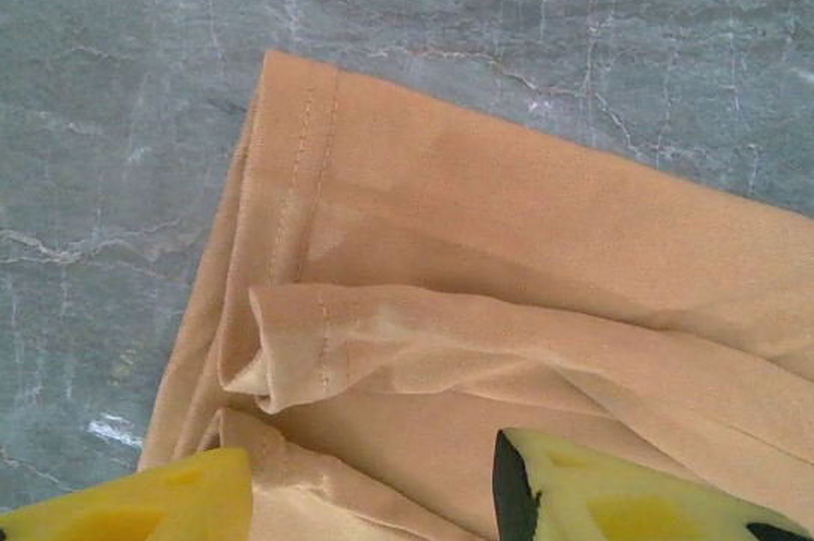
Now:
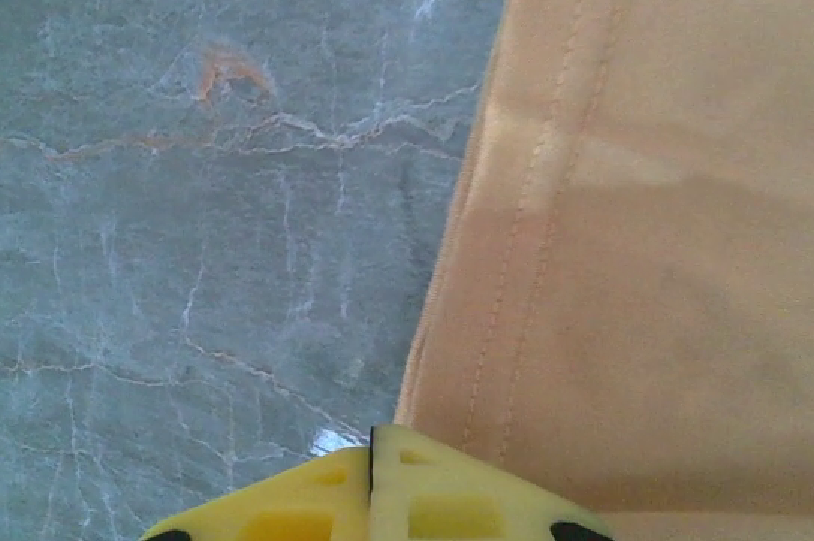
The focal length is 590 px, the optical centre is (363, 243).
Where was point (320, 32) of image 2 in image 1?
[43, 164]
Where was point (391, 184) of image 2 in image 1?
[108, 293]
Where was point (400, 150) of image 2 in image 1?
[115, 267]
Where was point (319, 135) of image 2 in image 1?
[43, 250]
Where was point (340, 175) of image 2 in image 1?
[63, 284]
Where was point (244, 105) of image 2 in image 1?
out of view
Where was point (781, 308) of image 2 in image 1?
[381, 386]
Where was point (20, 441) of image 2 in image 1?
out of view
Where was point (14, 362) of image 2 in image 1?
out of view
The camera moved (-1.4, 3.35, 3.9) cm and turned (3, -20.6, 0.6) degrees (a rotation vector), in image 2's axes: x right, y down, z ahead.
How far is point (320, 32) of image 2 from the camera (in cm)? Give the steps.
Same point in image 1: (43, 164)
Lens distortion: small
With the camera's turn undone = (43, 164) rotated by (-3, 20.6, -0.6) degrees = (282, 205)
Parallax in y = 205 - 32 = 173 px
Pixels from centre = 205 - 243 = -38 px
Depth = (focal length * move down - pixels from centre * move ahead) / parallax = (590 * 3.35 - (-38) * 3.9) / 173 = (1976.5 - (-148.2)) / 173 = 2124.7 / 173 = 12.3 cm
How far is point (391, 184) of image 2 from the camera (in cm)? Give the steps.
Same point in image 1: (108, 293)
Lens distortion: small
With the camera's turn undone = (108, 293) rotated by (-3, 20.6, -0.6) degrees = (334, 321)
Parallax in y = 321 - 184 = 137 px
Pixels from centre = 321 - 243 = 78 px
Depth = (focal length * move down - pixels from centre * move ahead) / parallax = (590 * 3.35 - 78 * 3.9) / 137 = (1976.5 - 304.2) / 137 = 1672.3 / 137 = 12.2 cm
